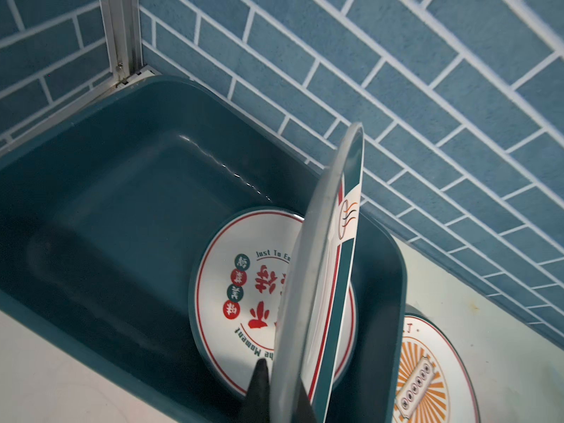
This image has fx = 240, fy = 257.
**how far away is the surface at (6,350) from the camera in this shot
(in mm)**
The camera is 165 mm from the surface at (6,350).

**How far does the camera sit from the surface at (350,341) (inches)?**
That's 10.3 in.

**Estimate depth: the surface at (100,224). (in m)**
0.230 m from the camera.

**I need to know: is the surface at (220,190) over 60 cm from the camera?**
Nope.

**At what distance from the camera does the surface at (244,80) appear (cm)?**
Its depth is about 35.2 cm.

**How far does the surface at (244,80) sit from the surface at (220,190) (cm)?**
They're about 15.8 cm apart.

